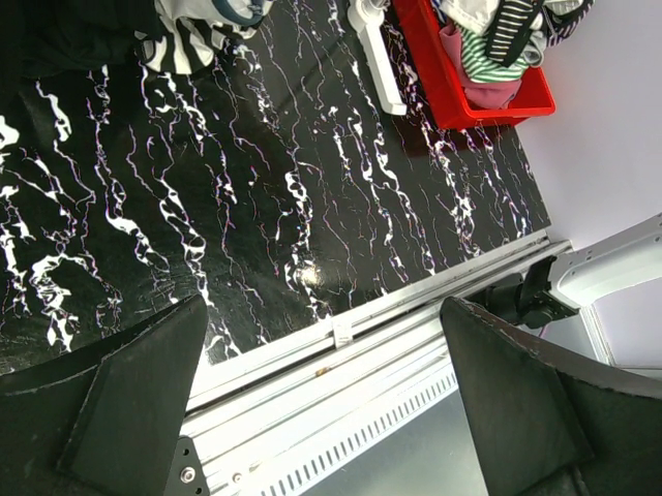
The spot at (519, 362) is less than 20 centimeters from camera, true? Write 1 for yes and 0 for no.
1

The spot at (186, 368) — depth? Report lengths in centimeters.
roughly 12.6 centimeters

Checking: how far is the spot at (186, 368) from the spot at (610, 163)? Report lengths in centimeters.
roughly 87.6 centimeters

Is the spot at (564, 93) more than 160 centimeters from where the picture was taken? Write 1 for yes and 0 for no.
0

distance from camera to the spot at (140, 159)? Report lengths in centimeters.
roughly 45.1 centimeters

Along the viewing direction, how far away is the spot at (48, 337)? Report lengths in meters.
roughly 0.373 meters

